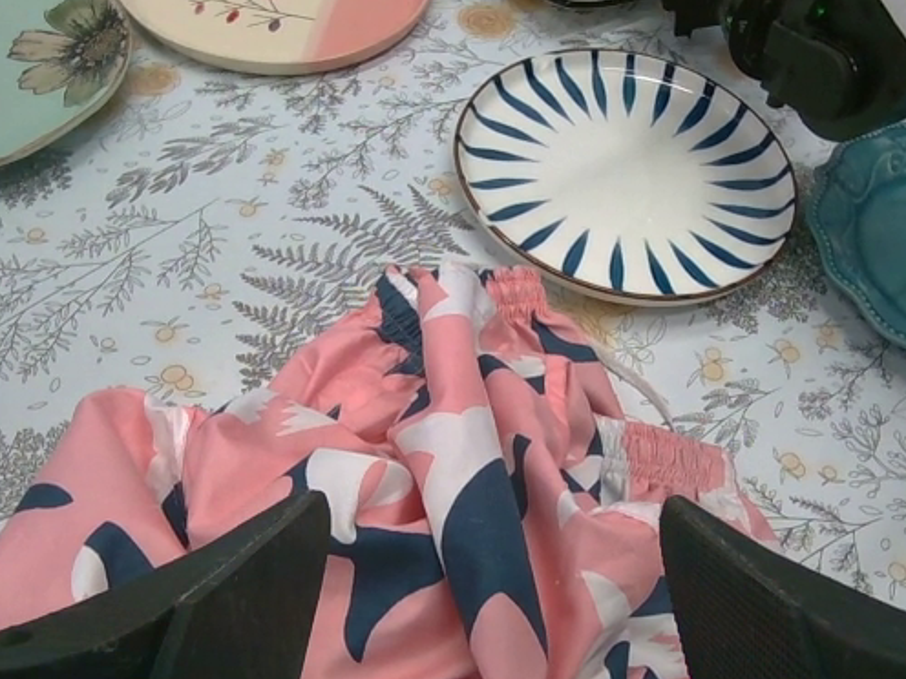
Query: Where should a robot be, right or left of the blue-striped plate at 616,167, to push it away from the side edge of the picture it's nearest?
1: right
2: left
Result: 1
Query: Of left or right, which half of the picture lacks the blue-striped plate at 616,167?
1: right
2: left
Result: 2
